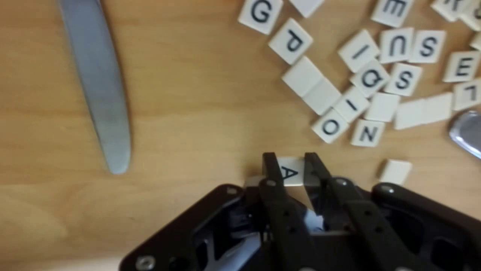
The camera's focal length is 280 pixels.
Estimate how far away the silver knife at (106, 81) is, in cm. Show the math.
True size ≈ 2.4 cm
Opposite edges: (82, 89), (122, 77)
Apparent size = √((122 - 82)² + (89 - 77)²) = 42 px
Distance = focal length · true size / apparent size = 280 · 2.4 / 42 = 16.0 cm
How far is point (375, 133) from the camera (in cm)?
18.5
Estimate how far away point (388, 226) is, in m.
0.09
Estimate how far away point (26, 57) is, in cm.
15.1
